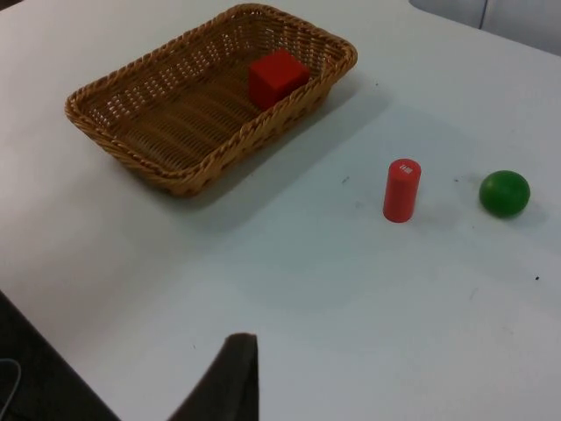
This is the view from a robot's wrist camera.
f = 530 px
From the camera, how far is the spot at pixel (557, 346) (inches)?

approximately 17 inches

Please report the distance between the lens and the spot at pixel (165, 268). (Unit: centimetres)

approximately 50 centimetres

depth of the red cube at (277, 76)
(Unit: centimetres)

approximately 58 centimetres

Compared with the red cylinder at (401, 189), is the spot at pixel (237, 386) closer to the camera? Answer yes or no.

yes

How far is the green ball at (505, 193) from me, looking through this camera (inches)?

approximately 19 inches

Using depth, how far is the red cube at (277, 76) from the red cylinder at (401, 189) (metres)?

approximately 0.19 metres

